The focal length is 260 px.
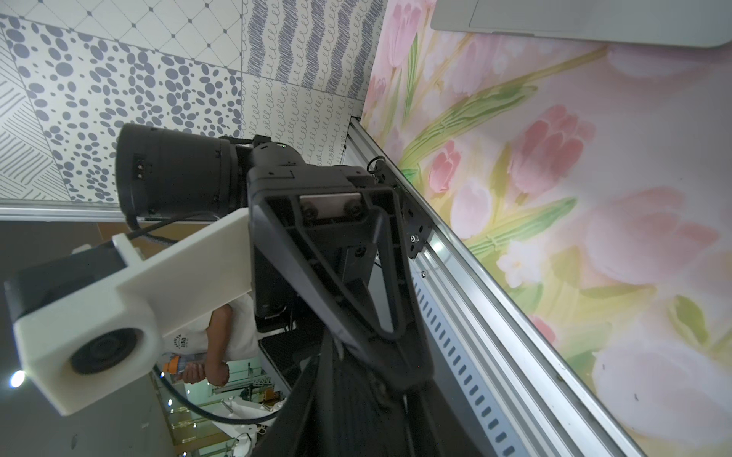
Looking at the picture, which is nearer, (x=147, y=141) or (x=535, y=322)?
(x=147, y=141)

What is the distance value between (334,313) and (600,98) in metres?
0.251

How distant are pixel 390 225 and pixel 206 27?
1.882ft

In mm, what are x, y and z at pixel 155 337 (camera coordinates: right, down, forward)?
(-83, 42, 102)

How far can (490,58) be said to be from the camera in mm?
285

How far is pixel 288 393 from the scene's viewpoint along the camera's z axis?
0.126m

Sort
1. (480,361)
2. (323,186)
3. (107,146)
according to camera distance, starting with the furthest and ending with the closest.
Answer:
1. (107,146)
2. (480,361)
3. (323,186)

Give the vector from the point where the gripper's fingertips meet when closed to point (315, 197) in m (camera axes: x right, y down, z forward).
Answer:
(-0.020, -0.060, 0.011)

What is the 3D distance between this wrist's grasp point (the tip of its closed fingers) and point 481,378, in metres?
0.263

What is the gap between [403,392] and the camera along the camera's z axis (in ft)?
0.238

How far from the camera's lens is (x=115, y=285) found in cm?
9.5

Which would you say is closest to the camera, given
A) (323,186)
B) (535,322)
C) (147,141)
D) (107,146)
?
(323,186)

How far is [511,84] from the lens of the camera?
26.1cm

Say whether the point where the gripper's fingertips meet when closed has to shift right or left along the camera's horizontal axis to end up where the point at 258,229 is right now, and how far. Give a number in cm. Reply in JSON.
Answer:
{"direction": "left", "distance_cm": 4.2}

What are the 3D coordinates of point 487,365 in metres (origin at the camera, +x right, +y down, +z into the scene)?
(0.139, 0.147, 0.284)

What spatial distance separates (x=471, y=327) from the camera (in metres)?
0.305

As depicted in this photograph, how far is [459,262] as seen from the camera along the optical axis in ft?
1.066

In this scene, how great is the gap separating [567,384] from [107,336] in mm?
310

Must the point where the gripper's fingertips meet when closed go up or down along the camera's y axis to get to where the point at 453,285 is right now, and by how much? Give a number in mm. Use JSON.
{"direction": "down", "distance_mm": 25}

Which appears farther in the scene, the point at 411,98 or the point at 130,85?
the point at 130,85

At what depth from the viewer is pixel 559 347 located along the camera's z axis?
221mm

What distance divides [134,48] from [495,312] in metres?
0.693

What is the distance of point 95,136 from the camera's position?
0.511 m

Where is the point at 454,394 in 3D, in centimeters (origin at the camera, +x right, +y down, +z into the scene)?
(11.8, 20.4, 32.7)

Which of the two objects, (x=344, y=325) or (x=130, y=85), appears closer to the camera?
(x=344, y=325)

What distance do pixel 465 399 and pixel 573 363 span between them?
0.471ft

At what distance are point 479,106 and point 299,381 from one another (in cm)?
31.9
